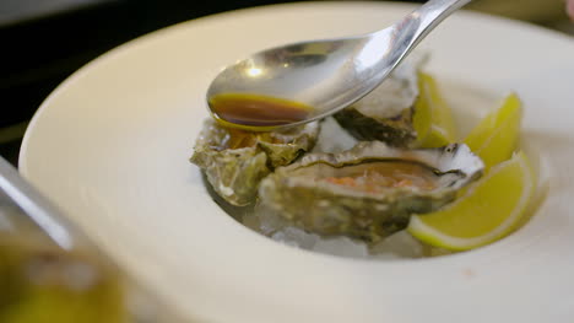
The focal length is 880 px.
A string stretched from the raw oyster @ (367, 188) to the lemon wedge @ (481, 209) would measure 1.9 in.
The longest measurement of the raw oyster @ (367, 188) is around 3.4 in.
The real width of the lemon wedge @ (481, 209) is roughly 0.9 in.
